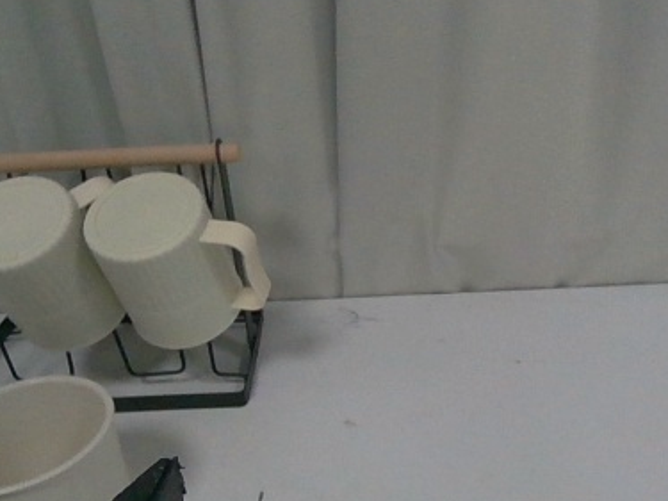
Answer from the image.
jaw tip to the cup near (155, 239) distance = 360 mm
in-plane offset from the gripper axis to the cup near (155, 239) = left: 148 mm, down: 110 mm
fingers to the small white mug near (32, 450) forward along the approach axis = 242 mm
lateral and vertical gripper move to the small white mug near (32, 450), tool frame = left: 219 mm, down: 216 mm
